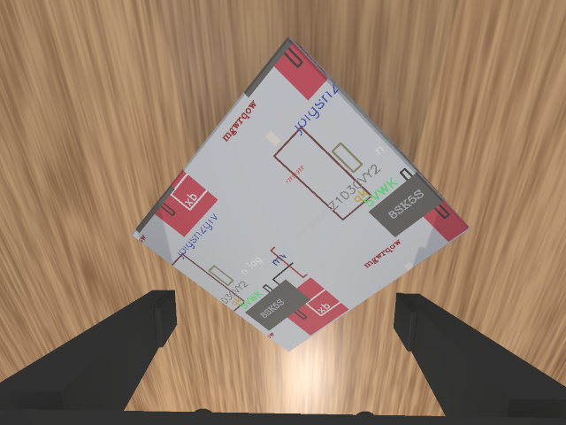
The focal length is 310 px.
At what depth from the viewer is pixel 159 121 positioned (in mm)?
191

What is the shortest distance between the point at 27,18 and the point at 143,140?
0.086 metres

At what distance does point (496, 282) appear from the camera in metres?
0.213

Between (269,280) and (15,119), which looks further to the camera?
(15,119)

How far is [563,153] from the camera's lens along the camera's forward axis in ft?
0.568

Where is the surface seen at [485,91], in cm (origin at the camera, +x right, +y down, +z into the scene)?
(10.6, -6.3, 16.4)

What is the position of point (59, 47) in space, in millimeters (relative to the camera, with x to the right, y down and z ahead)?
(-128, -95, 179)

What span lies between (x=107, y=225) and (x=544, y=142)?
11.13 inches

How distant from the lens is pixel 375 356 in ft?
0.841

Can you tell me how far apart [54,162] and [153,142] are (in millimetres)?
75

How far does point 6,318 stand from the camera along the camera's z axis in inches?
11.36

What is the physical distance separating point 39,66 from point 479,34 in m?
0.243

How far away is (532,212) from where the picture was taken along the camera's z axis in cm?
18.9

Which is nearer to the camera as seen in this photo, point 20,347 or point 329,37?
point 329,37

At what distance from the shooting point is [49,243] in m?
0.244

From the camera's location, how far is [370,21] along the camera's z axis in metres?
0.157

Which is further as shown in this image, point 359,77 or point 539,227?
point 539,227
